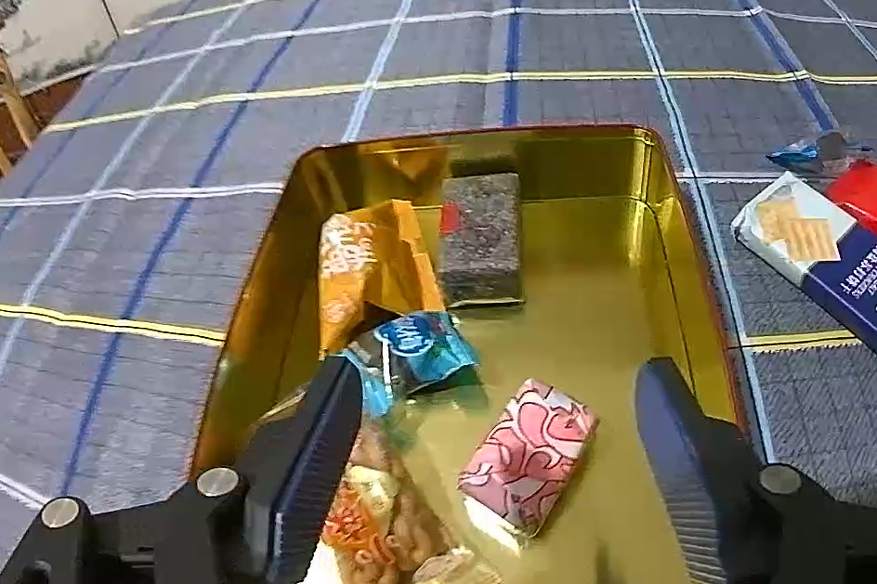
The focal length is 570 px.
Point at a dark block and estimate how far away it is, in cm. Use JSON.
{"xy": [480, 240], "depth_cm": 24.8}
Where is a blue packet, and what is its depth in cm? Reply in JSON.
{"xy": [425, 348], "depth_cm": 21.4}
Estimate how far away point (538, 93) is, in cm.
37.5
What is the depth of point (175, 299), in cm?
27.3
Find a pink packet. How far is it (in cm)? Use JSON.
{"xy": [530, 448], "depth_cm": 18.0}
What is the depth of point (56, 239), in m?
0.320
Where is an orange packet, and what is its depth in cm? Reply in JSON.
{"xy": [365, 267], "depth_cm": 23.1}
